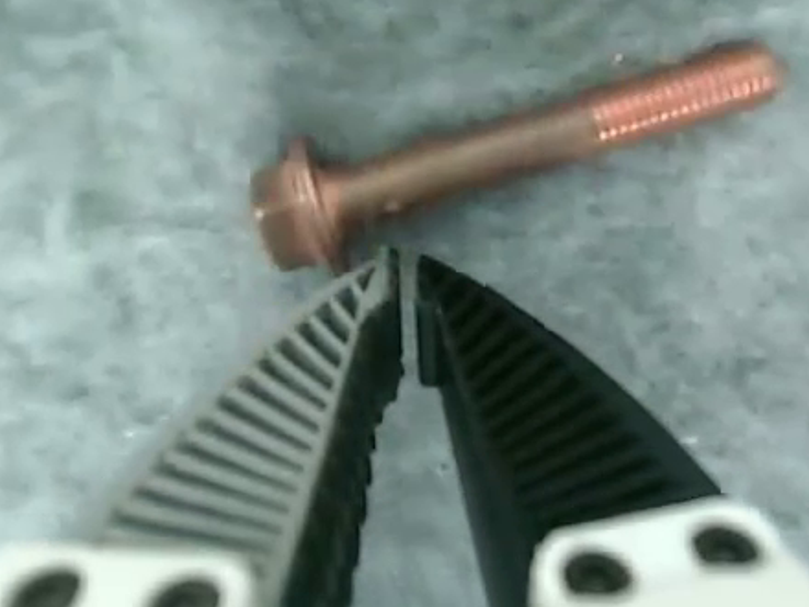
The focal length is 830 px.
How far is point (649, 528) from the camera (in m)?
0.075
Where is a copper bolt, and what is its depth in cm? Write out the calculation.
Pixel: (307, 206)
Opposite edges: (259, 229), (721, 44)
Size in pixels = √((721 - 259)² + (229 - 44)²) = 498 px
True size ≈ 7.0 cm
Depth = focal length · true size / size in pixels = 830 · 7.0 / 498 = 11.7 cm
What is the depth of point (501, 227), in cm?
12.2
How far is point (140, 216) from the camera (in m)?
0.121
